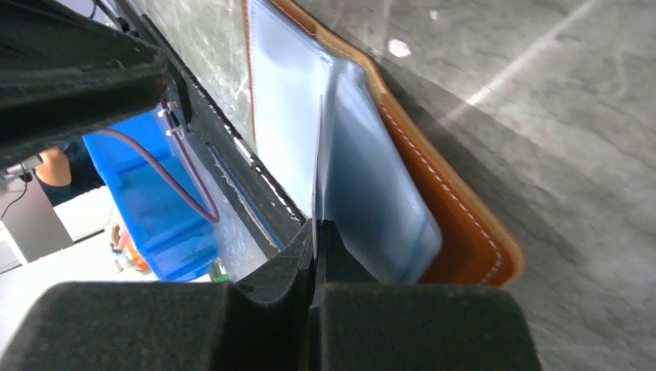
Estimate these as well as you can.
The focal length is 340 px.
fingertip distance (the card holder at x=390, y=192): 4.9 cm
